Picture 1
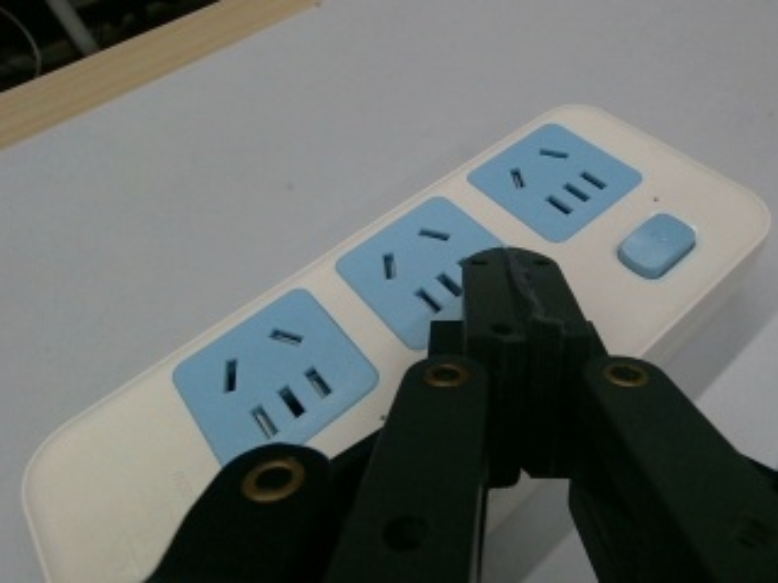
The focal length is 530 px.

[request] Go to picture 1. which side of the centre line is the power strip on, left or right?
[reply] right
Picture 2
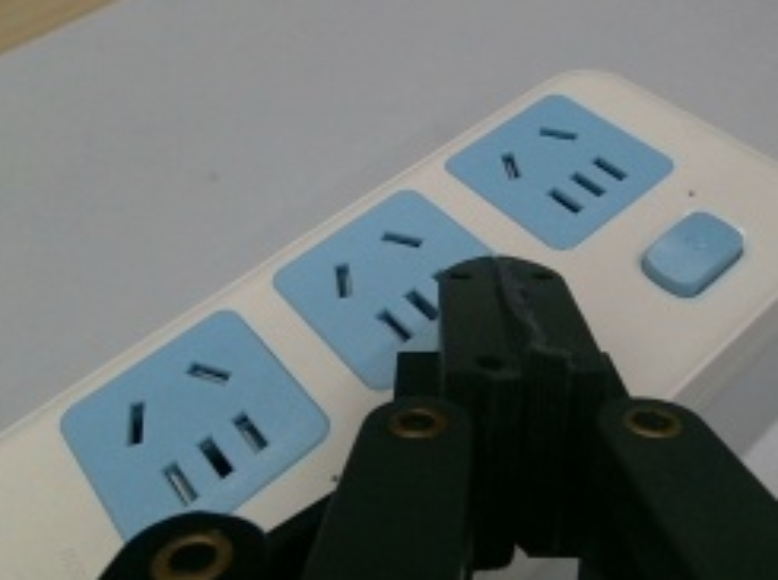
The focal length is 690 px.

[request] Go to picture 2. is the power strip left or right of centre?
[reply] right
